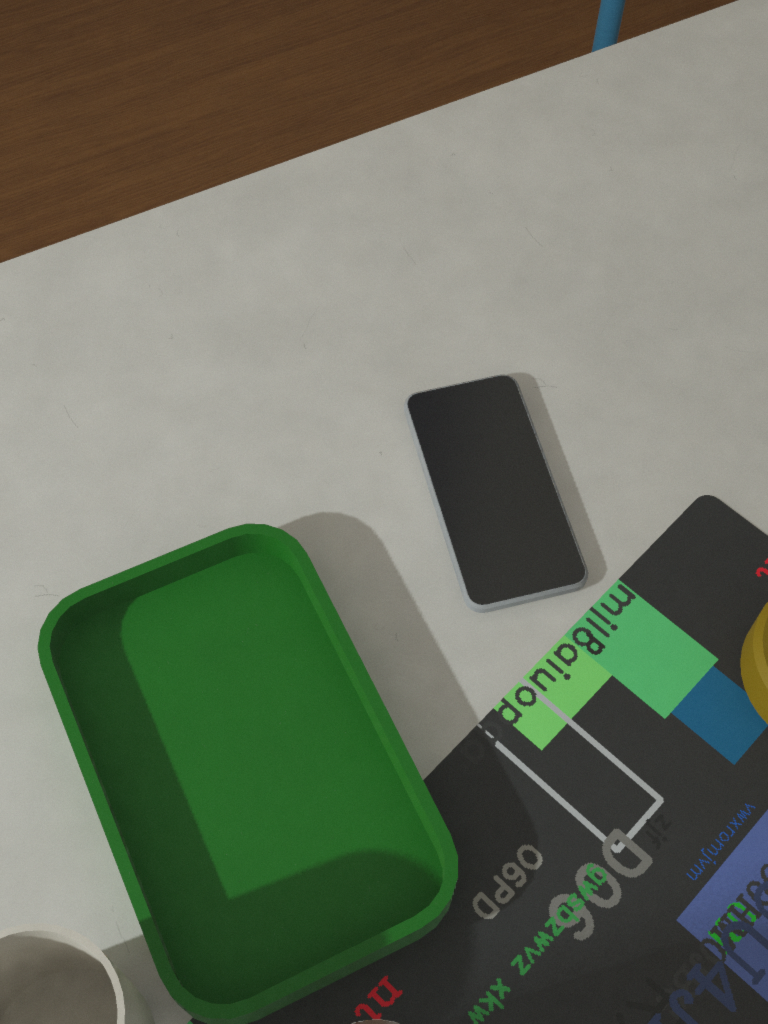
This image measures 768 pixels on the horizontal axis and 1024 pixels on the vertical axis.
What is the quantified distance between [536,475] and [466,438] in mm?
48

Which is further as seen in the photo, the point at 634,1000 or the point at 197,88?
the point at 197,88

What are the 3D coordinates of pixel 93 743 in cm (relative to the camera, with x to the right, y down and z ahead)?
(-15.3, 12.2, 68.9)

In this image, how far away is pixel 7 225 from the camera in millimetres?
1657

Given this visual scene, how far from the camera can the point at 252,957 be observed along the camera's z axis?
2.089ft

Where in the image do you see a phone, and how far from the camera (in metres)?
[494,494], 0.759 metres

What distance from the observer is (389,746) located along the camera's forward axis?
67.2cm

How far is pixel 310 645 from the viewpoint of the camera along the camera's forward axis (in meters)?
0.72

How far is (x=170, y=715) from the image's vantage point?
69.7 cm

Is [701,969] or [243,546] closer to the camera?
[701,969]

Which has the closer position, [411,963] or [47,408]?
[411,963]

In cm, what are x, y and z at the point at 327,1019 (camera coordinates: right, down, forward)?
(-2.7, 24.3, 62.6)

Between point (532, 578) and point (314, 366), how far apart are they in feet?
0.64

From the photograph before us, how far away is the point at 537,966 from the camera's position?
639 millimetres

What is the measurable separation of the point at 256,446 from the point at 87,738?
20.1 centimetres

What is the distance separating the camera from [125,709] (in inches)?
27.48

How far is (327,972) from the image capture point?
0.61 meters

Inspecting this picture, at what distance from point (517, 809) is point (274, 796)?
12.6cm
